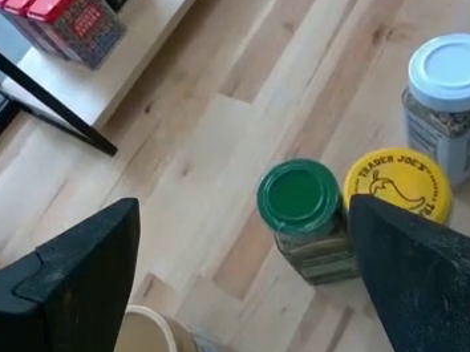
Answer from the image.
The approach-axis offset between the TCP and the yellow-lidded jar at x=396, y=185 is 92 millimeters.
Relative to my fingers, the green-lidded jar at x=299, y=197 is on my right.
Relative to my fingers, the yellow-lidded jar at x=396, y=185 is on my right.
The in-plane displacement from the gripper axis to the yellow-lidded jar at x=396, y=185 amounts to 85 millimeters right and 36 millimeters down.
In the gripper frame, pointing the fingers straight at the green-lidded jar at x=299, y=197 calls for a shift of 43 millimeters right and 51 millimeters down.
